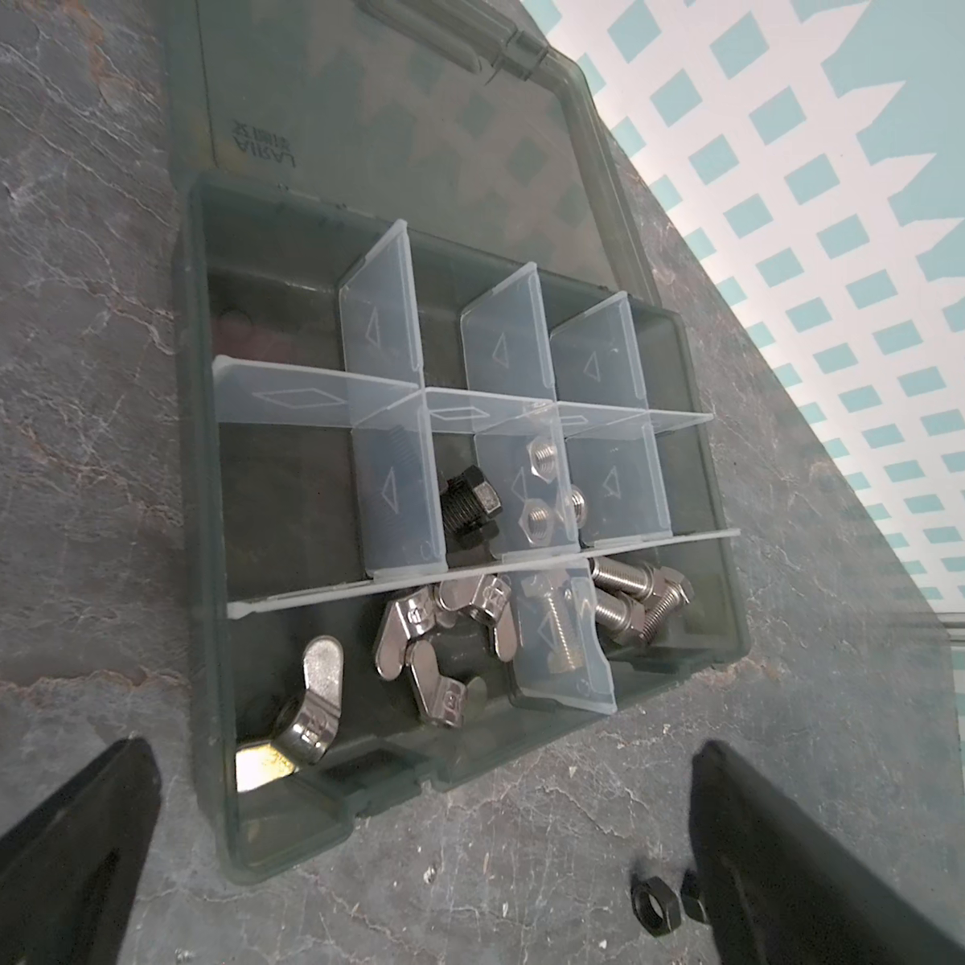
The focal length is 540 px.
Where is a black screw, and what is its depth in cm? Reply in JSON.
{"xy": [469, 501], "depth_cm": 24.0}
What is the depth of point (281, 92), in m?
0.252
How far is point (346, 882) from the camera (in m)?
0.202
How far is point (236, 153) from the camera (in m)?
0.213
